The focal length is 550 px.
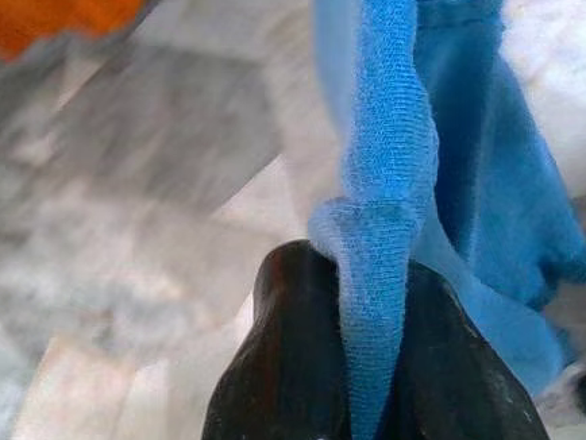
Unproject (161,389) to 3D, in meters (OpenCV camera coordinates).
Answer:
(-0.211, 0.272, 0.879)

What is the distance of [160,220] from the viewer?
0.959 meters

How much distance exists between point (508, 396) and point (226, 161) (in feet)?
2.957

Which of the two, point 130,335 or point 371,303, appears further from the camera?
point 130,335

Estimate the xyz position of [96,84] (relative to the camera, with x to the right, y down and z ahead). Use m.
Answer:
(-0.384, -0.265, 1.095)

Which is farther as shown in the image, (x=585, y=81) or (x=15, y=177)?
(x=15, y=177)

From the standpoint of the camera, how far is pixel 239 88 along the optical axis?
970 mm

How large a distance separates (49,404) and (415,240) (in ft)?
3.378

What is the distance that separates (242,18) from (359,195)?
1009 mm

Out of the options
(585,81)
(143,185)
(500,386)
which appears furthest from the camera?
(143,185)

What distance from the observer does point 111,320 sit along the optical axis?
94.4cm

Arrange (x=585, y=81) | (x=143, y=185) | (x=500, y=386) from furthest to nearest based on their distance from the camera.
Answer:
(x=143, y=185), (x=585, y=81), (x=500, y=386)

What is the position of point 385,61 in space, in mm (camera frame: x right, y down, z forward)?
(13, -22, 78)

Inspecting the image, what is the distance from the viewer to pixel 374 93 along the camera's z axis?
0.252ft

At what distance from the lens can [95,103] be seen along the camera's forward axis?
108.3 centimetres

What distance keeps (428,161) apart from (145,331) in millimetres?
901

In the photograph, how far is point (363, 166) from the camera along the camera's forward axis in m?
0.073

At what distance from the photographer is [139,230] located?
38.17 inches

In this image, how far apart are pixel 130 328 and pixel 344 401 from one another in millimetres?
927

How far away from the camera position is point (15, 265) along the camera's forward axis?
1.052 m

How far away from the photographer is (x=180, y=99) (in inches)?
39.72

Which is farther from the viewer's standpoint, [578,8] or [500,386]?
[578,8]

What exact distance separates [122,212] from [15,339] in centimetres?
30.8
